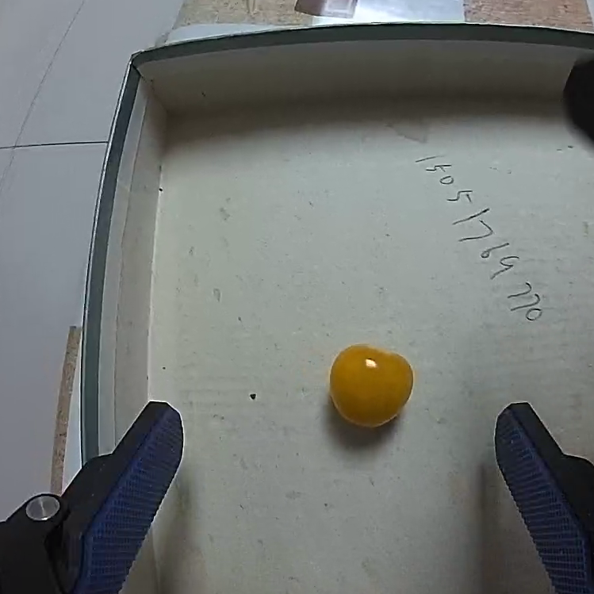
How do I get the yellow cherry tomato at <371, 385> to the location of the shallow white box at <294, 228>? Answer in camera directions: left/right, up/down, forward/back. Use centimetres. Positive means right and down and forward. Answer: [-2.2, -4.3, +3.1]
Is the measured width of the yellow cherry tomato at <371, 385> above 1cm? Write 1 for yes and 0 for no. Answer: 1
